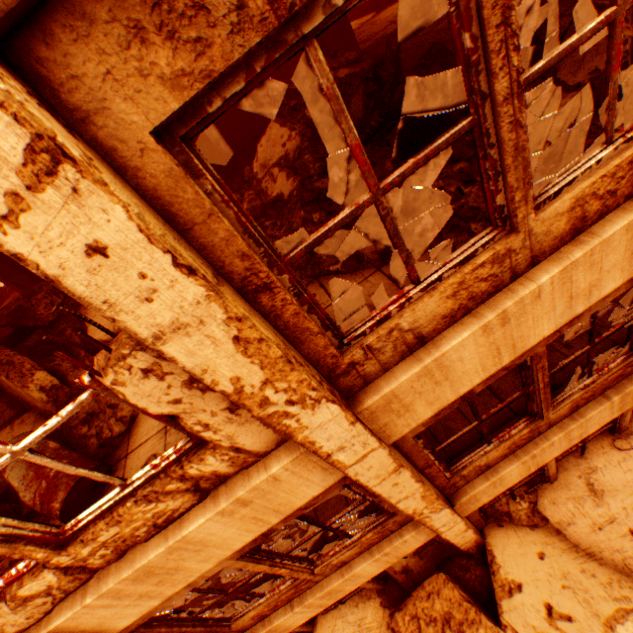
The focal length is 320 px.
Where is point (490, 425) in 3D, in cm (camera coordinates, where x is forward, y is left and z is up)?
(454, -249, -157)

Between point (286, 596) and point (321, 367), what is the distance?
13.5ft

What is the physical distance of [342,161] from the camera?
379 cm

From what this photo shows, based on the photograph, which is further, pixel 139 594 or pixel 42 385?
pixel 42 385

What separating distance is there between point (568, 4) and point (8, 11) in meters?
7.07

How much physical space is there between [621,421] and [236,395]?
6465 millimetres

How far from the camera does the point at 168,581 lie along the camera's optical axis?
8.80ft

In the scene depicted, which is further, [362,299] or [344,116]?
[362,299]

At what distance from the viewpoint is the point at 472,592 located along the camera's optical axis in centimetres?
500

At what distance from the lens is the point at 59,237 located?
1.04 m

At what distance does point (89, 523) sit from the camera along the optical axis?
2.24 m

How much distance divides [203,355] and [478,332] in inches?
71.9

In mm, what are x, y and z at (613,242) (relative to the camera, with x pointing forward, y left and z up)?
(2182, -2049, 508)

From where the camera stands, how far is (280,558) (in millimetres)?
3652

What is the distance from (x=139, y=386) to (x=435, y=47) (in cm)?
682

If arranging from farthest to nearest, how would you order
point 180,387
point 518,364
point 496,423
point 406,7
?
point 406,7 > point 496,423 > point 518,364 > point 180,387

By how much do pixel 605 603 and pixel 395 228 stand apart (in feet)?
19.7

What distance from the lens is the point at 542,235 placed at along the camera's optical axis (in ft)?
6.86

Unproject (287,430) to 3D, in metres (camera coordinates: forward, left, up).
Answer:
(1.99, 0.18, -0.72)

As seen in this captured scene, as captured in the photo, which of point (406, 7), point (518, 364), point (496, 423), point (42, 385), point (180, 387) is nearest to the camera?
point (180, 387)

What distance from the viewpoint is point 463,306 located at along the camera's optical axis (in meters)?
2.21

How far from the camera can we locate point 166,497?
2.29m
